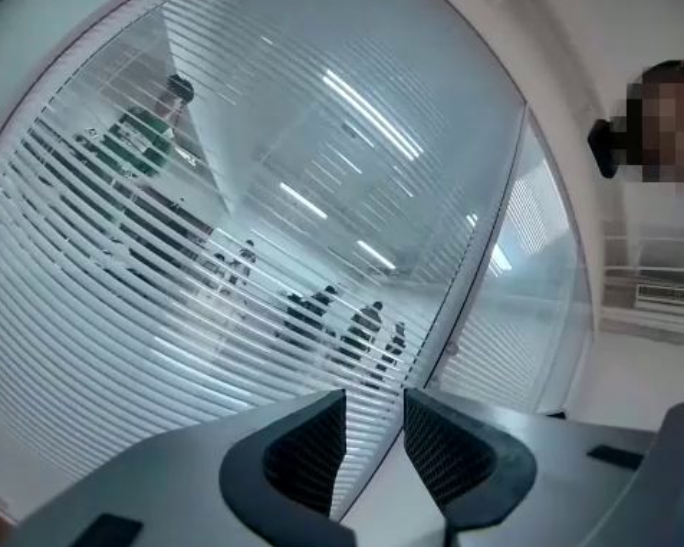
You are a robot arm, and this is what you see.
Q: Of the two, the point at (325, 256) and the point at (417, 217), which is closest to the camera?
A: the point at (325, 256)
Q: Of the two, the point at (575, 303) and the point at (355, 227), which is closest to the camera?
A: the point at (355, 227)
Q: Of the two, the point at (322, 221) and the point at (533, 218), which is closest to the camera?
A: the point at (322, 221)
Q: Not the pixel distance, the real one: how far is the point at (575, 303) from the point at (533, 218)?
A: 0.96 m
Q: what depth is the point at (322, 378) at
A: 0.38 m
